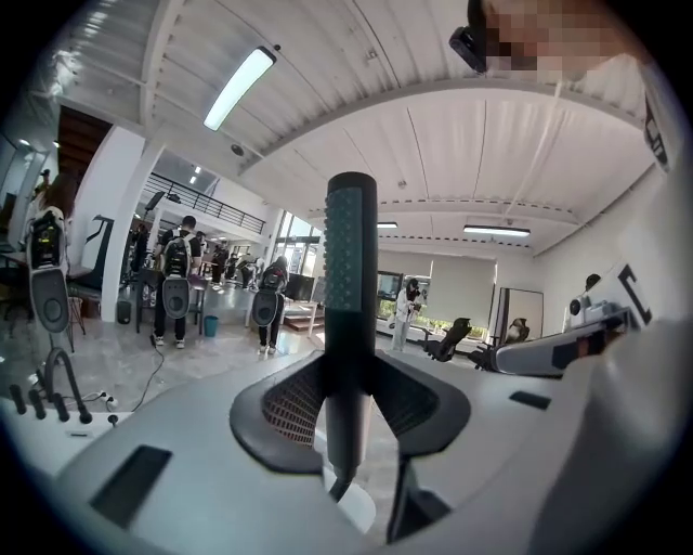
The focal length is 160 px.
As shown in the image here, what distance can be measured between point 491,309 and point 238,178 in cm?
647.5

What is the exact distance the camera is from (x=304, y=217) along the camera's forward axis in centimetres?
396.8

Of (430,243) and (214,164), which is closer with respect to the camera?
(214,164)

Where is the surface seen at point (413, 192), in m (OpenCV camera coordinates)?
(1.074, -1.310, 2.440)

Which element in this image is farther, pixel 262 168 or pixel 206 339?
pixel 262 168

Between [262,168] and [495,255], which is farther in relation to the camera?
[495,255]

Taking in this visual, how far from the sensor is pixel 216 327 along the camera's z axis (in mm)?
2032

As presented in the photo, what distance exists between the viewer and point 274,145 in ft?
5.797

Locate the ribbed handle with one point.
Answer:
(350, 271)

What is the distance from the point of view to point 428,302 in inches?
172.56

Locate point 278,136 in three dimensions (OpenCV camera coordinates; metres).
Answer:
(-0.897, -1.762, 1.664)

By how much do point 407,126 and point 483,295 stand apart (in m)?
4.453

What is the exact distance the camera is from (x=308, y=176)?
253.4 cm

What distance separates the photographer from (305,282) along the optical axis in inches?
115.40

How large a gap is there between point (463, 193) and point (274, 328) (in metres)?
3.494

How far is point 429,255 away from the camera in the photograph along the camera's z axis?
4.537 m

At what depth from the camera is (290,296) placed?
2.824 metres

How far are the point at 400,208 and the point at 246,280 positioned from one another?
536.2 cm
